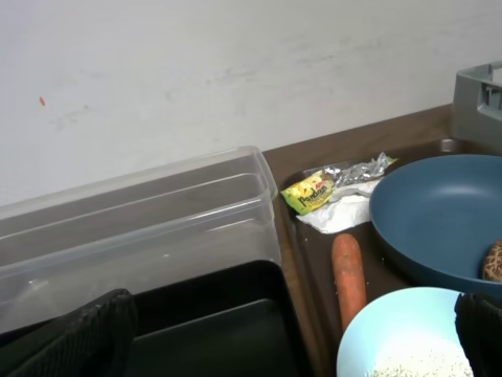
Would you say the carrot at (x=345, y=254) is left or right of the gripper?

right

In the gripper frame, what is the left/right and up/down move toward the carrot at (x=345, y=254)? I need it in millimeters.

44 mm to the right / 122 mm down

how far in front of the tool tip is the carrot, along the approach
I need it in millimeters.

186 mm

